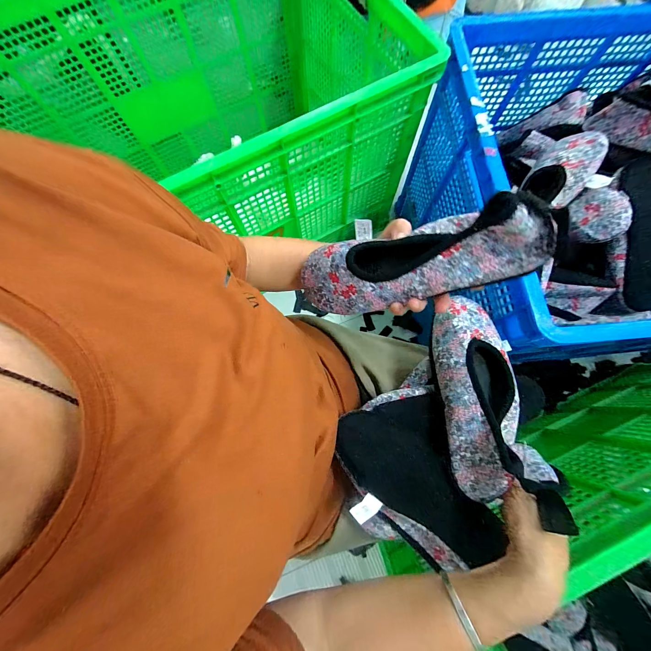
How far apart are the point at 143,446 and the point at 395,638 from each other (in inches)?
10.74

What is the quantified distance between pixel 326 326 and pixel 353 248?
227 mm

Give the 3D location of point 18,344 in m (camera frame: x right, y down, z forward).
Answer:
(-0.139, 0.009, 0.124)

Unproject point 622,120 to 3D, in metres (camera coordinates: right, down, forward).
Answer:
(0.543, -0.375, 0.501)

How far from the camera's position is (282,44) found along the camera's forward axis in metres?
0.945

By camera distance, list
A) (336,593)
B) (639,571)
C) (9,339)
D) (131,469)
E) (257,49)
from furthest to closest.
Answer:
(257,49) → (639,571) → (336,593) → (131,469) → (9,339)

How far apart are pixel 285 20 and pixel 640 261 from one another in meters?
1.181

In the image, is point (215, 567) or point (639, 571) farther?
point (639, 571)

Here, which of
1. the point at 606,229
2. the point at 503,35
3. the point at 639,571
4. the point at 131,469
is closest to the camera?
the point at 131,469

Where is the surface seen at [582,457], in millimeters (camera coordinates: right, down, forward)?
(520, 266, 555)

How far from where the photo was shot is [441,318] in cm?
39.9

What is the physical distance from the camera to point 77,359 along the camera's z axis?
0.459 ft

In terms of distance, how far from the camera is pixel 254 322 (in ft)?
0.758

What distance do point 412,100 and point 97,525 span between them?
76.7cm

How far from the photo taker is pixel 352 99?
0.509 metres

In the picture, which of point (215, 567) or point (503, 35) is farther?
point (503, 35)

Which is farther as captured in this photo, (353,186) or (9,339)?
(353,186)

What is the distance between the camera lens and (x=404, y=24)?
604 mm

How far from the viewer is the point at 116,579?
0.137 meters

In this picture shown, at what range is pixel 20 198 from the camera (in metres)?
0.139

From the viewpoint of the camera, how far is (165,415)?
0.170m

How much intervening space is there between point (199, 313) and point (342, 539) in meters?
0.412

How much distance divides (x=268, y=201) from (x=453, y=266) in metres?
0.483
